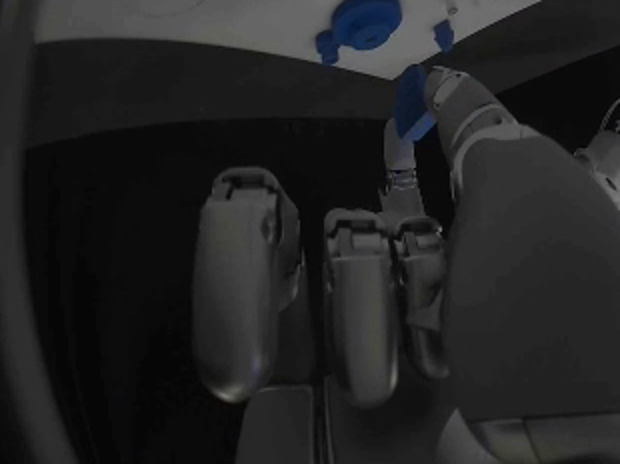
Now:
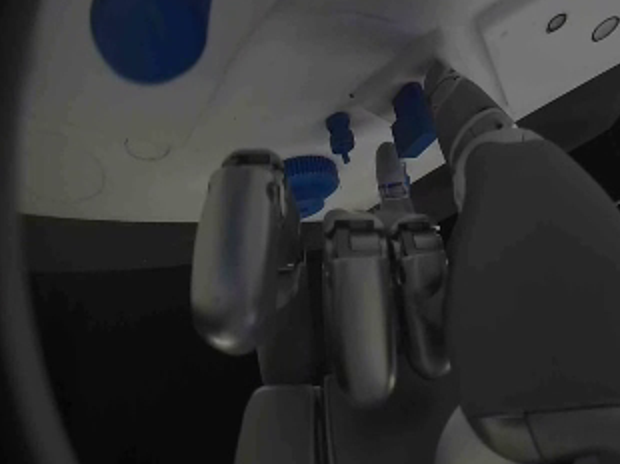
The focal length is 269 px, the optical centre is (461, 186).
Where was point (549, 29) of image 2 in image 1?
out of view
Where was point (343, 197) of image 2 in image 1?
[393, 47]
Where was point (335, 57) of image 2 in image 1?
out of view
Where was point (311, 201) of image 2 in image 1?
[377, 33]
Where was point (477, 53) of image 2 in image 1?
out of view
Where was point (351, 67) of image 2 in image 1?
out of view
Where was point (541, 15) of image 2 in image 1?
out of view
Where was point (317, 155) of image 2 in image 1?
out of view
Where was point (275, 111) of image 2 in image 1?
out of view
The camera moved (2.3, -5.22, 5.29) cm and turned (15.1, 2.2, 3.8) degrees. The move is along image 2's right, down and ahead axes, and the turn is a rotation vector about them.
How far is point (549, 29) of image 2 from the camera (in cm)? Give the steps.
Match in image 1: out of view, so can't triangulate
Depth ≈ 14.0 cm
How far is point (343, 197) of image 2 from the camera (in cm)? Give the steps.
Match in image 1: (393, 47)
Lens distortion: too large to triangulate
Depth ≈ 25.2 cm
